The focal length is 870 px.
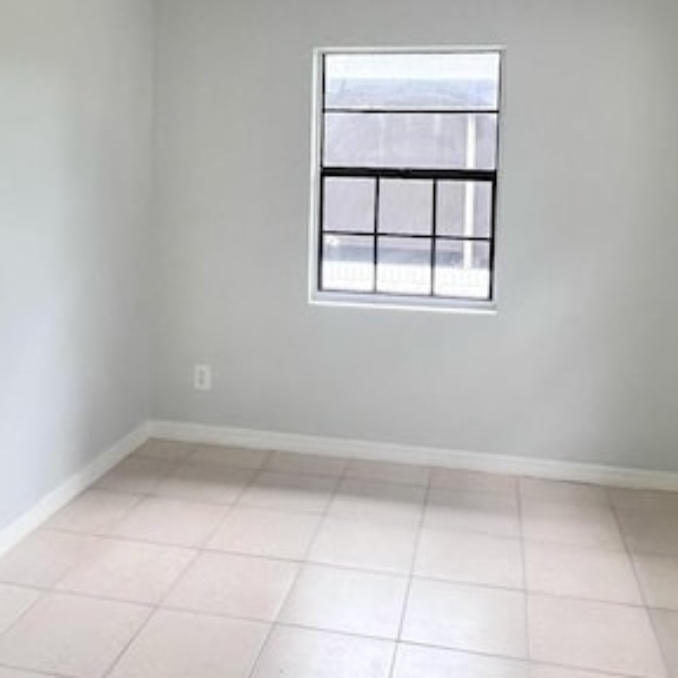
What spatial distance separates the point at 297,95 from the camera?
166 inches

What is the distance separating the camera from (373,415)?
4.41 meters

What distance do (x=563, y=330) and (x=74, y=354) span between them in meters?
2.25

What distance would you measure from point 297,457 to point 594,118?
7.13 feet

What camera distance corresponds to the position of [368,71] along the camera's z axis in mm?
4251

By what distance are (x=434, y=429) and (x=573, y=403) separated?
2.23ft

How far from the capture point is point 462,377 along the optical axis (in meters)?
4.27

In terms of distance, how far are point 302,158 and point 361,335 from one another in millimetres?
926

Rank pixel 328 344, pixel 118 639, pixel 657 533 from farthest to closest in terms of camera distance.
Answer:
1. pixel 328 344
2. pixel 657 533
3. pixel 118 639

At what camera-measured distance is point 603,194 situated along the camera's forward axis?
4.00 m

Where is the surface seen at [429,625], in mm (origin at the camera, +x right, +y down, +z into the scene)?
(295, 931, 2904)

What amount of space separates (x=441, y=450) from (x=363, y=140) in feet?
5.24

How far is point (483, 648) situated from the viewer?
278cm

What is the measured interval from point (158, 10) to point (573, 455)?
3.00 meters

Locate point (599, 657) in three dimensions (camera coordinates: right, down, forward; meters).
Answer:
(0.80, 0.98, 2.75)

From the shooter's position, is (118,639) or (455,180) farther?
(455,180)

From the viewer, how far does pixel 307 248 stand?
4.33 meters

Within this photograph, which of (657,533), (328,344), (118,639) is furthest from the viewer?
(328,344)

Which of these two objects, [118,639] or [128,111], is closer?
[118,639]

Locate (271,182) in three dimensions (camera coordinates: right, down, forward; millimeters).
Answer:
(-338, -791, 4312)

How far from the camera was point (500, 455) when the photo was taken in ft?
14.1

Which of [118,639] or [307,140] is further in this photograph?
[307,140]

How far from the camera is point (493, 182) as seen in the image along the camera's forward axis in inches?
163
